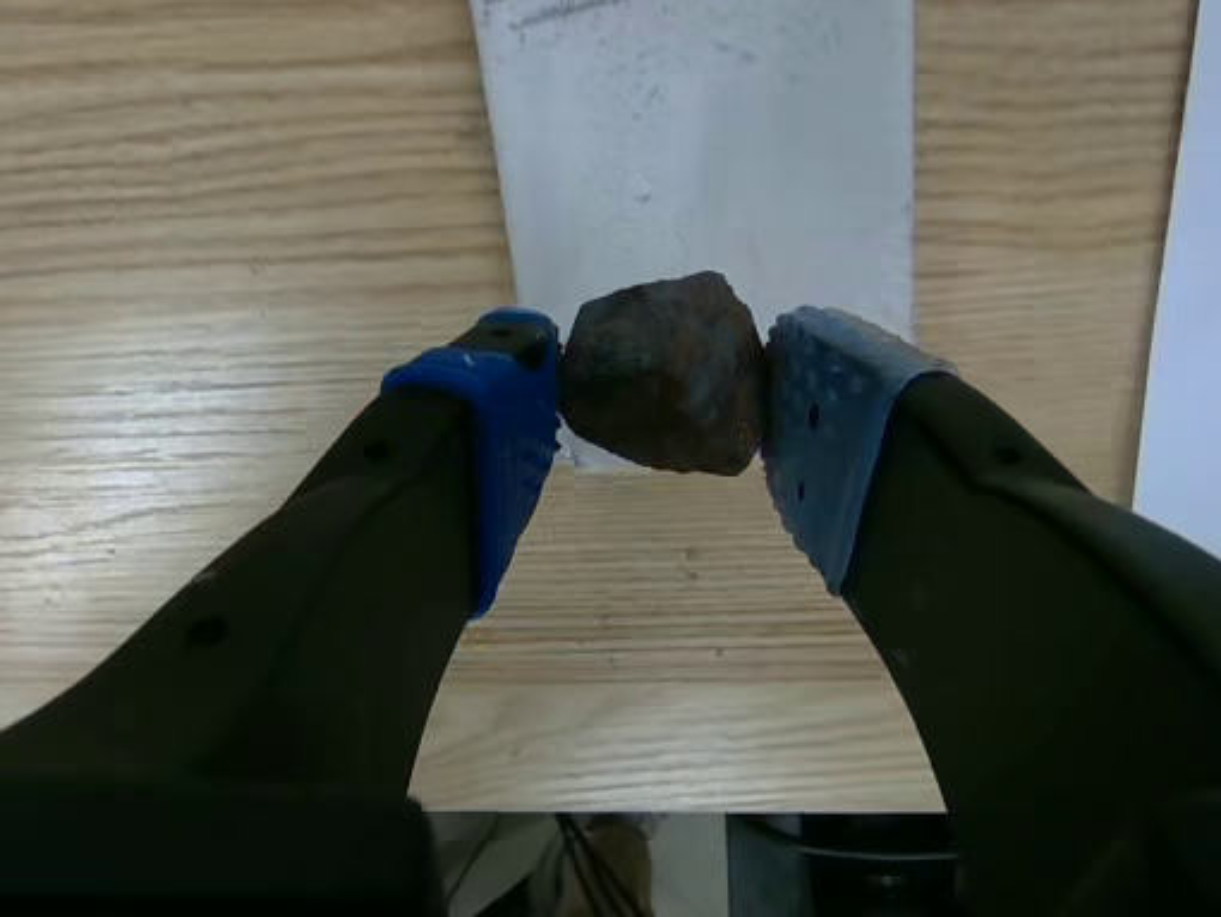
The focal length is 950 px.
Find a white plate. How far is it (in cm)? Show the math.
Pixel: (695, 77)
Opposite edges: (480, 53), (913, 53)
Apparent size = 913 − 480 = 433 px
Actual size ≈ 6.1 cm
Depth = focal length × actual size / apparent size = 950 × 6.1 / 433 = 13.4 cm
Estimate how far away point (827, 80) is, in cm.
13.3
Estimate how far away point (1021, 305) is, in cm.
15.5
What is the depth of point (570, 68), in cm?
13.5
